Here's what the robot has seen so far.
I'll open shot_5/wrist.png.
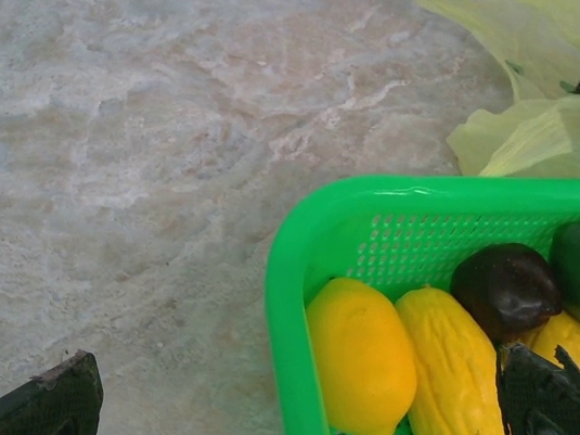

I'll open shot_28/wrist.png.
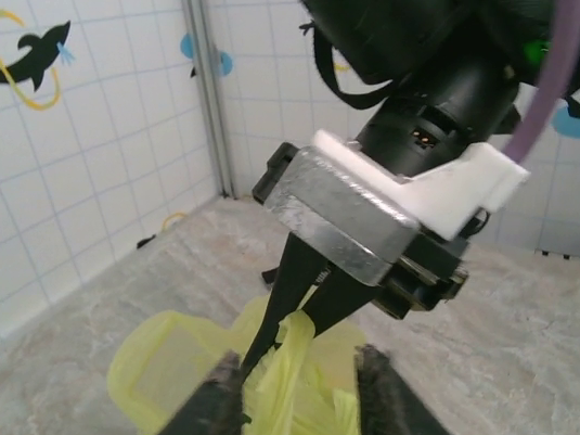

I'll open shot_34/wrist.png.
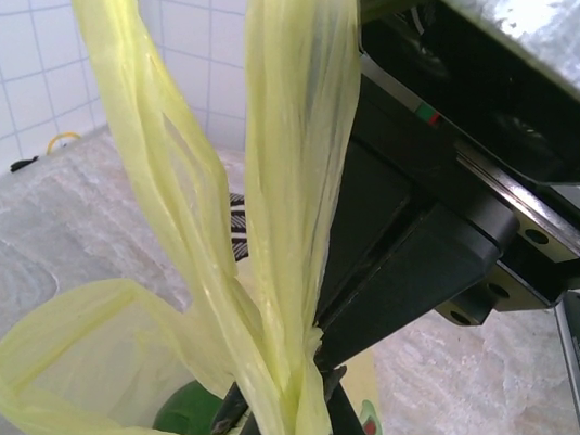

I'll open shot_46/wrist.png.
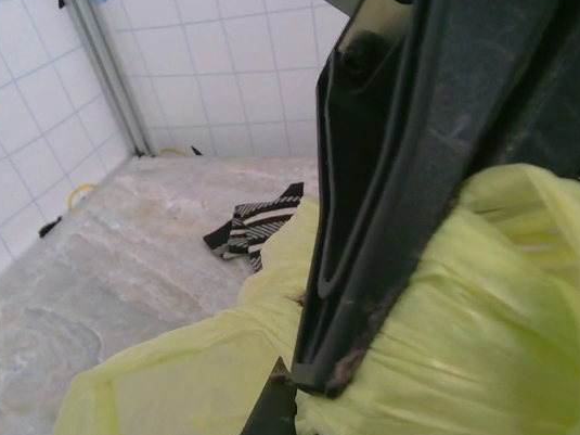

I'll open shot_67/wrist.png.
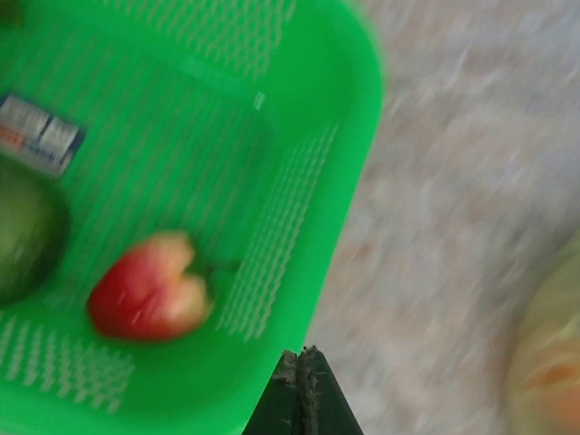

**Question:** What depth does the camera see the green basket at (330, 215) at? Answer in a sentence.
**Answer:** The camera sees the green basket at (330, 215) at a depth of 218 mm.

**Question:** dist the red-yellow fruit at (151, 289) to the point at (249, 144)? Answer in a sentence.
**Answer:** In the real scene, the red-yellow fruit at (151, 289) and the point at (249, 144) are separated by 133 mm, point to point.

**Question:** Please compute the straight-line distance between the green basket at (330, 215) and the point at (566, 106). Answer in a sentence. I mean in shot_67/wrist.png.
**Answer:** Going straight from the green basket at (330, 215) to the point at (566, 106) covers 351 mm.

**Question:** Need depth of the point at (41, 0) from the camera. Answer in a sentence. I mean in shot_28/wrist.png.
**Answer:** The point at (41, 0) has a depth from the camera of 591 mm.

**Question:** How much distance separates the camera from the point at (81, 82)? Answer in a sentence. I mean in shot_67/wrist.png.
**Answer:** The camera sees the point at (81, 82) at a depth of 285 mm.

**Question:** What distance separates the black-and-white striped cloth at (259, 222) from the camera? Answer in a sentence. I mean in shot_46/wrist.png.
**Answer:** The camera sees the black-and-white striped cloth at (259, 222) at a depth of 513 mm.

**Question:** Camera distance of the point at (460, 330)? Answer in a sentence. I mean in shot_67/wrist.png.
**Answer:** The point at (460, 330) sits 337 mm from the camera.

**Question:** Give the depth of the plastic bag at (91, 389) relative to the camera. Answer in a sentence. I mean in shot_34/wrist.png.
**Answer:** The distance from the camera to the plastic bag at (91, 389) comes out to 330 mm.

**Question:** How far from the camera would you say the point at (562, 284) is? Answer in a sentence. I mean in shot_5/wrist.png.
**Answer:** The point at (562, 284) sits 249 mm from the camera.

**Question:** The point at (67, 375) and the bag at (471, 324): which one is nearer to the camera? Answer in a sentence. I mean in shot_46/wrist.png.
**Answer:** Comparing the point at (67, 375) and the bag at (471, 324), the smaller distance from the camera belongs to the bag at (471, 324).

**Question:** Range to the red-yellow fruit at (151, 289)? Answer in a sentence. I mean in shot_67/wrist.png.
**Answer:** The distance from the camera to the red-yellow fruit at (151, 289) is 227 mm.

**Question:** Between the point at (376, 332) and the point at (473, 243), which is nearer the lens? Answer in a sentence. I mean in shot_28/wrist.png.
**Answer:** Of the point at (376, 332) and the point at (473, 243), the one nearer the lens is the point at (376, 332).

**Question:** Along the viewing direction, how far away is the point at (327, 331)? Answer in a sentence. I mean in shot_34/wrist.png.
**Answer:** The point at (327, 331) appears at a camera distance of 103 mm.

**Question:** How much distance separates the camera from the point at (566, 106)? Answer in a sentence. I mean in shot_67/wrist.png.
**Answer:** The distance from the camera to the point at (566, 106) comes out to 426 mm.

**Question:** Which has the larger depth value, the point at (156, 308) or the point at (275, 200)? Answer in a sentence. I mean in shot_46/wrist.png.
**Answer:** Ranking the point at (156, 308) and the point at (275, 200) by depth, the farther comes out as the point at (275, 200).

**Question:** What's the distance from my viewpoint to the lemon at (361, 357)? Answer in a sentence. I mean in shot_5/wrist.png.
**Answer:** Along the camera's viewing axis, the lemon at (361, 357) is 206 mm out.

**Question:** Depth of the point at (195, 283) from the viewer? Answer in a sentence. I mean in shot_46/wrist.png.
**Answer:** Looking through the camera, the point at (195, 283) is about 479 mm away.

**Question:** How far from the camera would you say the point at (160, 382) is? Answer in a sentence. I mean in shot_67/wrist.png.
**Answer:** Looking through the camera, the point at (160, 382) is about 223 mm away.

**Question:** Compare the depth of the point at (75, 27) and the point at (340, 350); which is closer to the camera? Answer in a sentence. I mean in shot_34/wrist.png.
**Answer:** Between the point at (340, 350) and the point at (75, 27), the nearer to the camera turns out to be the point at (340, 350).

